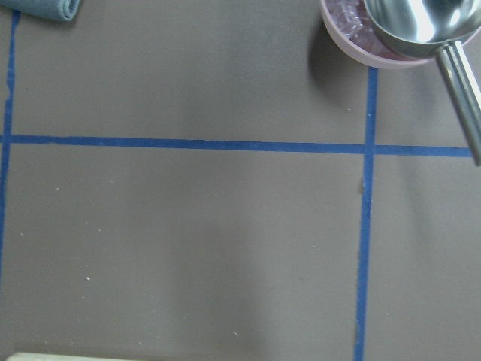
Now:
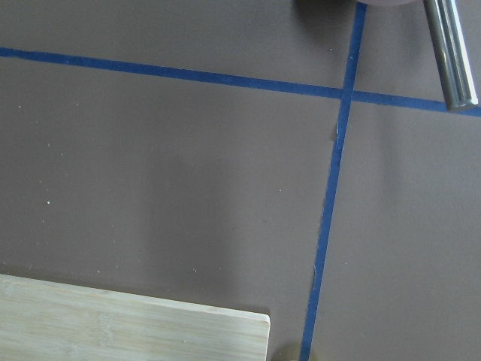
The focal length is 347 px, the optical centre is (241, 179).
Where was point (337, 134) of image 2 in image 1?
[364, 187]
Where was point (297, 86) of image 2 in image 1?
[320, 146]
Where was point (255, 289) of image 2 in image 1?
[300, 349]
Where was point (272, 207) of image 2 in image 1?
[308, 264]
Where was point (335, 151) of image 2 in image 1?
[364, 204]
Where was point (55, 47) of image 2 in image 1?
[88, 129]
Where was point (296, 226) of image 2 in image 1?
[334, 281]
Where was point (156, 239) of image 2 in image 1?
[197, 306]
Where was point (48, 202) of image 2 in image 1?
[88, 278]
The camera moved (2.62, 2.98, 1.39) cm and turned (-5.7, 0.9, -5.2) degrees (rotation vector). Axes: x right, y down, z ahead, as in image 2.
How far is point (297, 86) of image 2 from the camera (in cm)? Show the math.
Same point in image 1: (320, 146)
Lens distortion: small
Without the rotation = (320, 146) rotated by (5.7, -0.9, 5.2) degrees = (320, 118)
Disparity in y = 118 - 86 = 32 px
Pixels from centre = 118 - 179 = -61 px
Depth = (focal length * move down - pixels from centre * move ahead) / disparity = (347 * 2.98 - (-61) * 1.39) / 32 = (1034.06 - (-84.79)) / 32 = 1118.85 / 32 = 35.0 cm
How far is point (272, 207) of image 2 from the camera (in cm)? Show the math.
Same point in image 1: (308, 264)
Lens distortion: small
Without the rotation = (308, 264) rotated by (5.7, -0.9, 5.2) degrees = (295, 233)
Disparity in y = 233 - 207 = 26 px
Pixels from centre = 233 - 179 = 54 px
Depth = (focal length * move down - pixels from centre * move ahead) / disparity = (347 * 2.98 - 54 * 1.39) / 26 = (1034.06 - 75.06) / 26 = 959 / 26 = 36.9 cm
